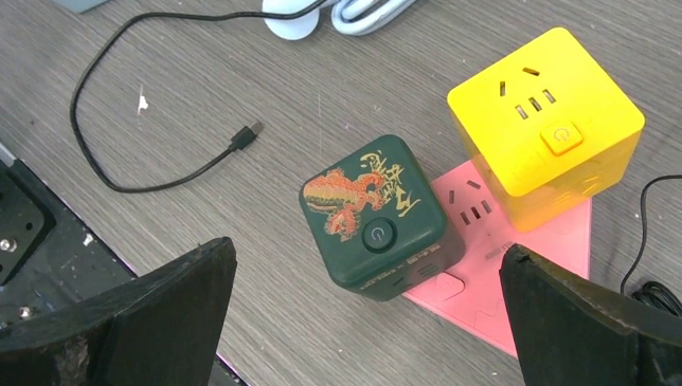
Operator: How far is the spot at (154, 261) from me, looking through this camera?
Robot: The camera is 0.336 m from the spot at (154, 261).
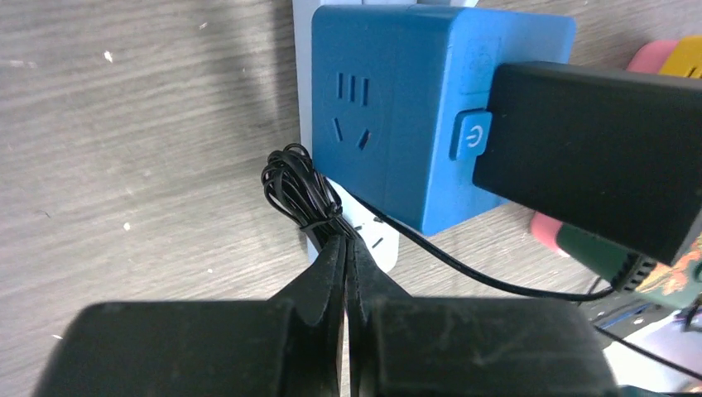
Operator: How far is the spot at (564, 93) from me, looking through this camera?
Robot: The camera is 0.079 m from the spot at (564, 93).
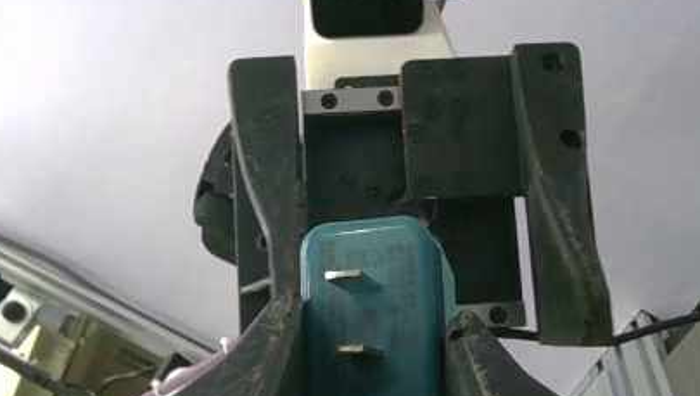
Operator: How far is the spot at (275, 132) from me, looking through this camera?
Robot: The camera is 0.236 m from the spot at (275, 132).
